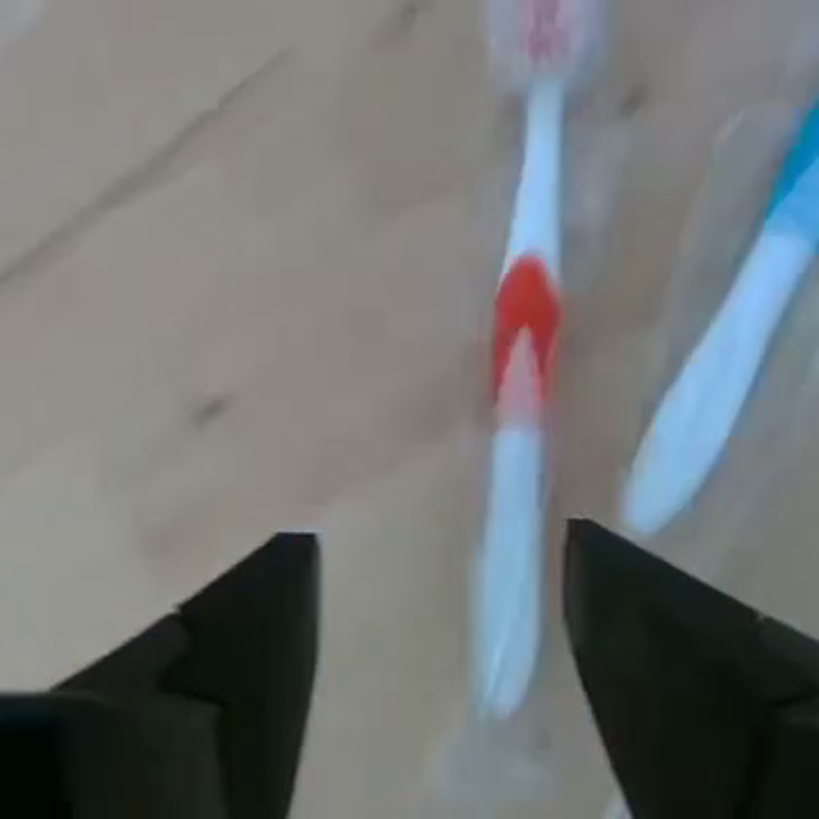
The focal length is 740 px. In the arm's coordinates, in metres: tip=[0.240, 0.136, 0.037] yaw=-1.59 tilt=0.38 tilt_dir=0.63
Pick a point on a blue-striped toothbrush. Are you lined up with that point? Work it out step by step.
Blue-striped toothbrush: at (765, 296)
Going straight down, the gripper lands at: (470, 499)
Error right in the image ≈ 0.054 m
Error up in the image ≈ 0.039 m
Image right, in the arm's axes = (cos(yaw), sin(yaw)) = (cos(-1.59), sin(-1.59)) = (-0.019, -1.000)
Image up, in the arm's axes = (-sin(yaw), cos(yaw)) = (1.000, -0.019)
Move = error right × image right + error up × image up = 0.054 × (-0.019, -1.000) + 0.039 × (1.000, -0.019) = (0.038, -0.055) m
Target = tip + move = (0.240, 0.136) + (0.038, -0.055) = (0.278, 0.081) m
Length of the move = √(0.038² + (-0.055)²) = 0.067 m
Lined up (within 0.02 m)? 0.067 ≥ 0.02, so no
